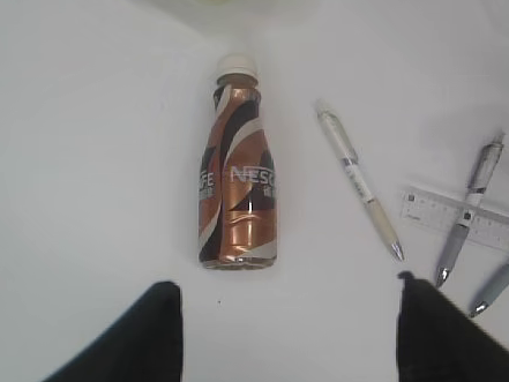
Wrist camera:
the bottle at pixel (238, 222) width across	52 millimeters.
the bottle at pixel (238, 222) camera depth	394 millimeters.
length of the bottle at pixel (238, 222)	165 millimeters.
